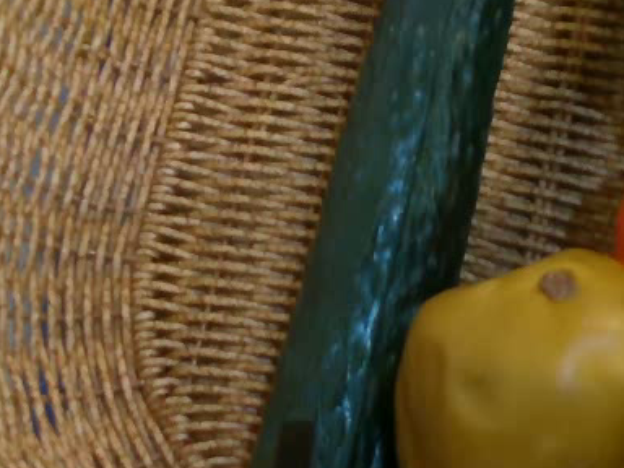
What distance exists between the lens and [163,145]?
11.62 inches

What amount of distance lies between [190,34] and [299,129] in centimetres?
4.6

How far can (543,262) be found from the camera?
0.637ft

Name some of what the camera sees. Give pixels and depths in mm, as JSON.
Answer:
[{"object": "fruit", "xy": [543, 433], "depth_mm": 182}]

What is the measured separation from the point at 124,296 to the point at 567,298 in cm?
14.0

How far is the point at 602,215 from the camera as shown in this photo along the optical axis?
272mm

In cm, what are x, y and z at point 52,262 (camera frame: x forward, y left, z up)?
(27.5, 7.1, -0.8)

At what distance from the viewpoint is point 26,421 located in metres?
0.254

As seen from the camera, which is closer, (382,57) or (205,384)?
(382,57)

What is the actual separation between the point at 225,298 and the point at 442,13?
0.324 ft

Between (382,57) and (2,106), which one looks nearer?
(382,57)

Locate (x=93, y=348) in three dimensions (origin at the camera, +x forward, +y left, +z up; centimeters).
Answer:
(27.4, 6.0, -3.2)

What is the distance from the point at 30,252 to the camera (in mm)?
271

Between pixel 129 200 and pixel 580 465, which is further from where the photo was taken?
pixel 129 200

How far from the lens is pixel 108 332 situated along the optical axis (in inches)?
10.87

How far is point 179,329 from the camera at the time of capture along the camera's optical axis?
0.280m

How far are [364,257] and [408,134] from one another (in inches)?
1.27

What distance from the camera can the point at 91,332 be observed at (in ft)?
0.903
